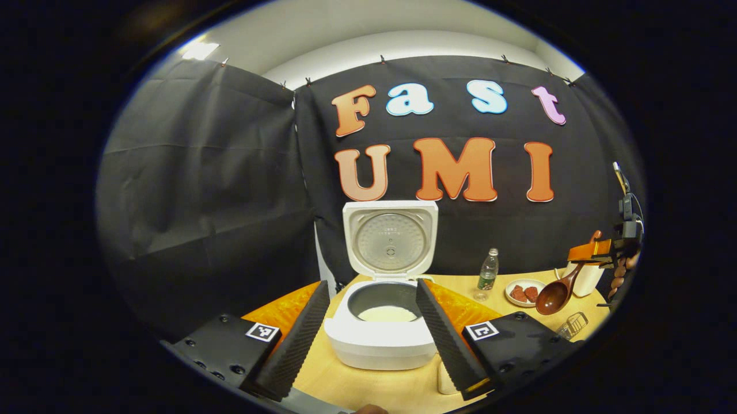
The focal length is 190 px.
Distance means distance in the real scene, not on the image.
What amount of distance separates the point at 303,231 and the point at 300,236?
0.160 ft

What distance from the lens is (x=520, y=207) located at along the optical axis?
1.918ft

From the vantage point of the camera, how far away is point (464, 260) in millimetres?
740

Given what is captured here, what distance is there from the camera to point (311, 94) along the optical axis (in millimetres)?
1078

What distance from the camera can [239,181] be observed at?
2.219 ft

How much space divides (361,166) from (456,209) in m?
0.551

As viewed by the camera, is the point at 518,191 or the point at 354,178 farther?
the point at 354,178

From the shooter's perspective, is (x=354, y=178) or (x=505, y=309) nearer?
(x=505, y=309)

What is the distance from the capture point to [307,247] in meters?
1.125

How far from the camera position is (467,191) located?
0.703m

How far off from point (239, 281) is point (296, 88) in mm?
1539

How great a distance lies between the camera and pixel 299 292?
0.389 feet

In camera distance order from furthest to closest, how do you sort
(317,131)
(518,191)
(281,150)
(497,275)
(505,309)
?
(317,131), (281,150), (497,275), (518,191), (505,309)

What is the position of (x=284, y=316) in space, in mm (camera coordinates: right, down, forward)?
(-49, 72, 83)

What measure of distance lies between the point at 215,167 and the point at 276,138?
494mm

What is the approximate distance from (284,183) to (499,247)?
1177mm

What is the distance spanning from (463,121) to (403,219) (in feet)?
2.020

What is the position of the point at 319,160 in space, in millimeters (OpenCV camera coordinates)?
(-308, -370, 1130)

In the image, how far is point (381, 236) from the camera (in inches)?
19.55

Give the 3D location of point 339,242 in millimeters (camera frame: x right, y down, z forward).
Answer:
(-191, 259, 1243)

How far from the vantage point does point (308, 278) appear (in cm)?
113.2

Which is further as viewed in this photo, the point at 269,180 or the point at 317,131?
the point at 317,131

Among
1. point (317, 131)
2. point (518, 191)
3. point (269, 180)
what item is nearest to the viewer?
point (518, 191)
